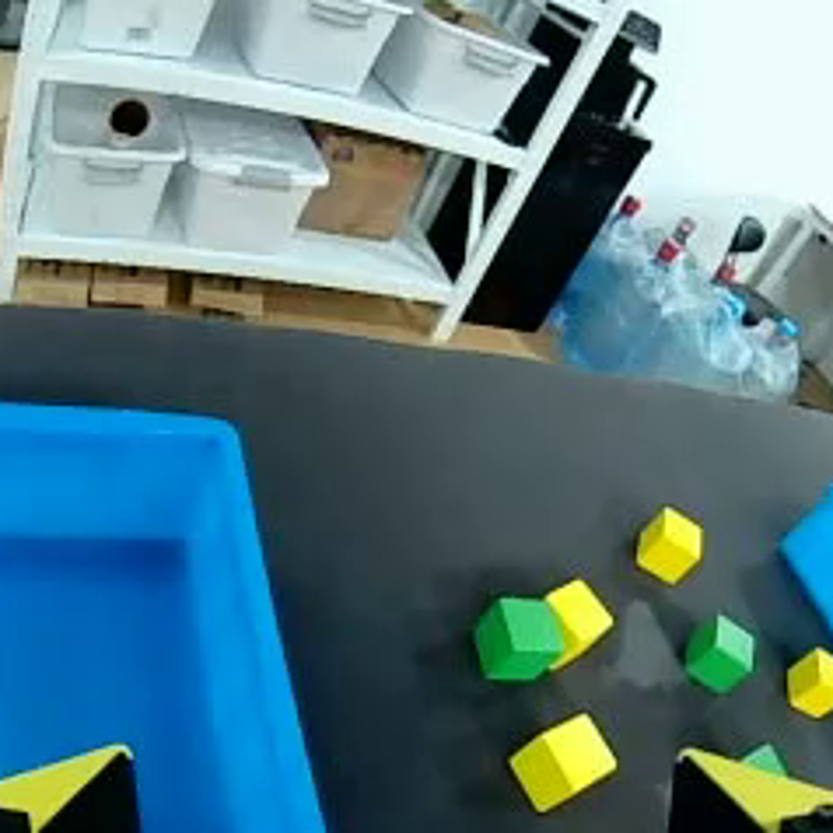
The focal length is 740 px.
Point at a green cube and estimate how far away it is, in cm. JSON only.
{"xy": [519, 635], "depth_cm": 33.8}
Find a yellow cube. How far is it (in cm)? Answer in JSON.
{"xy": [565, 757], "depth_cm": 30.2}
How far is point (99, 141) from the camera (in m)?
1.214
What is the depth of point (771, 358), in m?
1.840
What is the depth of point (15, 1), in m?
1.913
